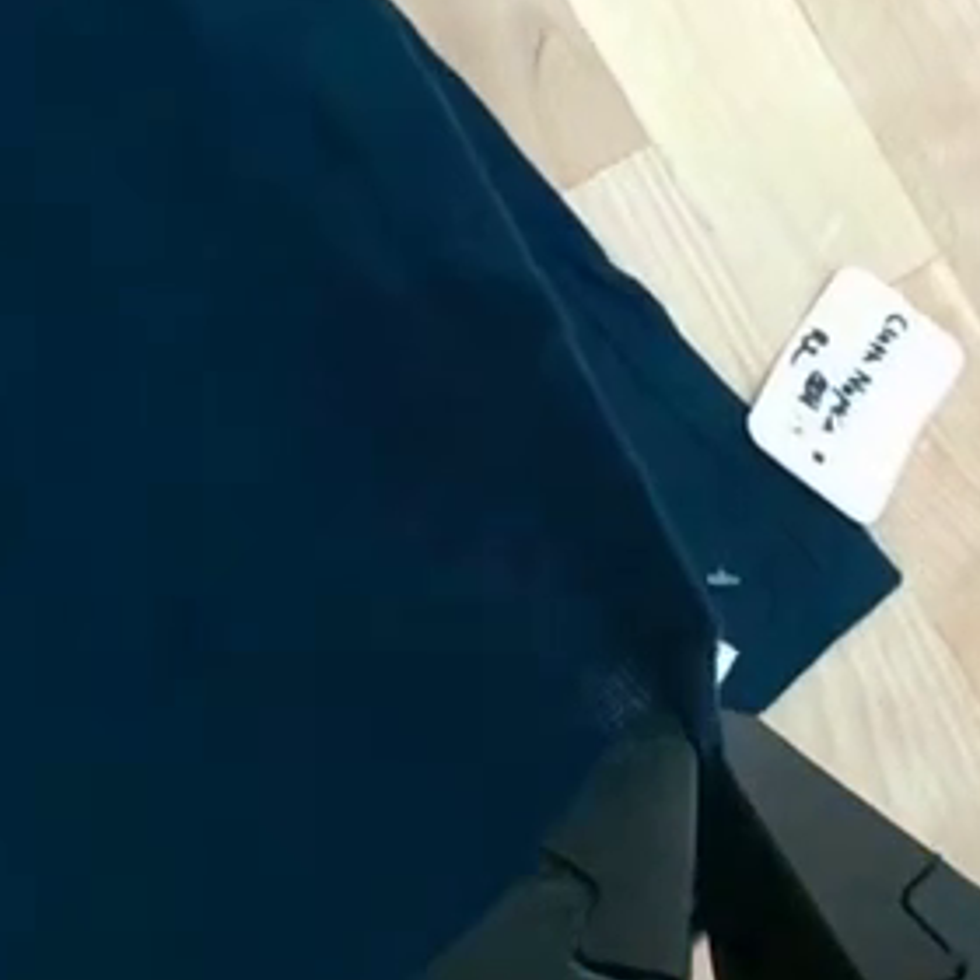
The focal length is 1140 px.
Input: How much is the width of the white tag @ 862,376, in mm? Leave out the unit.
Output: 33
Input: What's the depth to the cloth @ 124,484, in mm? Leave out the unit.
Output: 204
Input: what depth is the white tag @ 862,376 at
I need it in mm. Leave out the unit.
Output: 243
